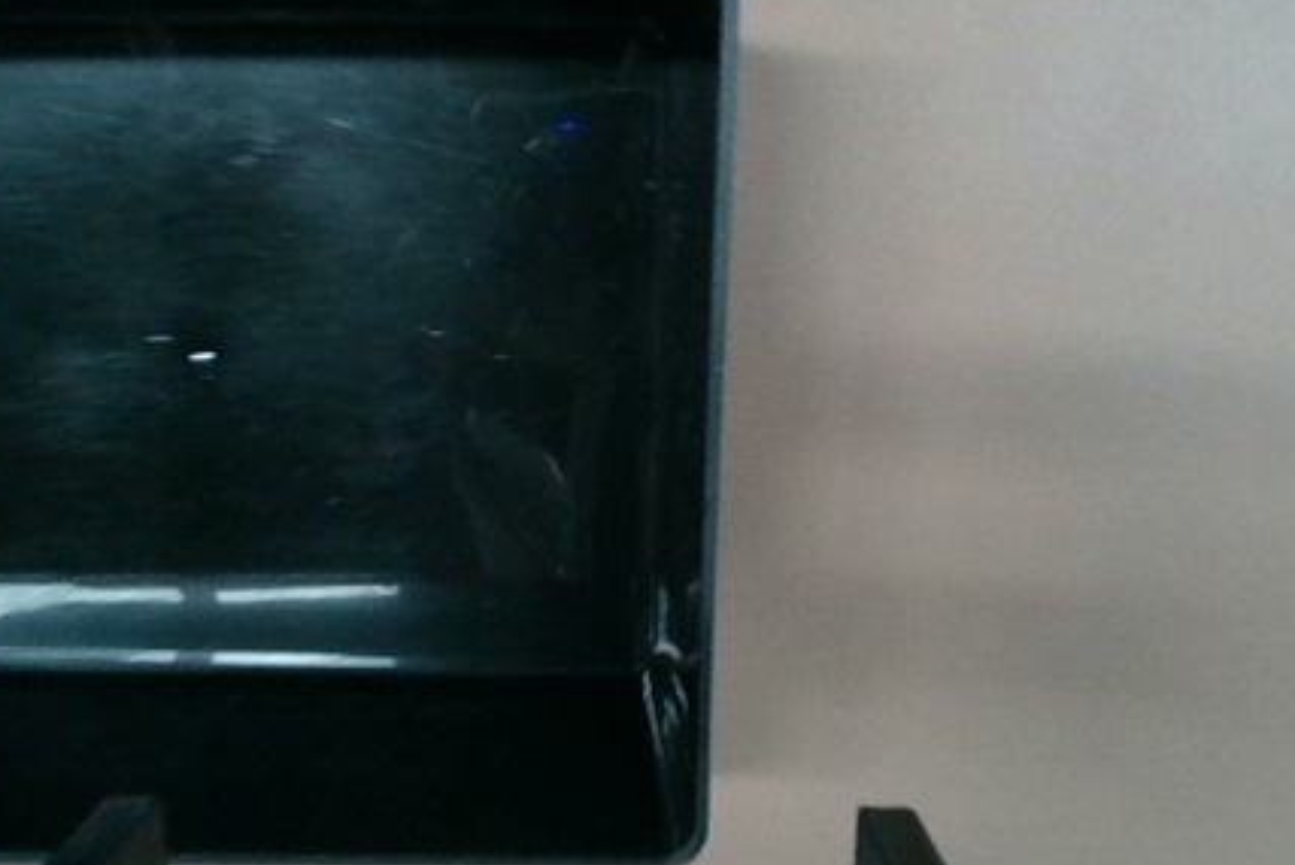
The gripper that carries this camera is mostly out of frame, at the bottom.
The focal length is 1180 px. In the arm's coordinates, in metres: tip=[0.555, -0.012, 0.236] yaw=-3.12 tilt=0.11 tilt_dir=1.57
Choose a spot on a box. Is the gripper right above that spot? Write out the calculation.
Box: at (171, 356)
Spot straight below the gripper: (560, 435)
Gap right in the picture ~ -0.126 m
Gap up in the picture ~ 0.027 m
Picture right, in the arm's axes = (cos(yaw), sin(yaw)) = (cos(-3.12), sin(-3.12)) = (-1.000, -0.022)
Picture up, in the arm's axes = (-sin(yaw), cos(yaw)) = (0.022, -1.000)
Move = gap right * picture right + gap up * picture up = -0.126 * (-1.000, -0.022) + 0.027 * (0.022, -1.000) = (0.127, -0.024) m
New position = tip + move = (0.555, -0.012) + (0.127, -0.024) = (0.682, -0.036) m
Length of the move = sqrt(0.127**2 + (-0.024)**2) = 0.129 m
Lined up (within 0.02 m)? 0.129 >= 0.02, so no
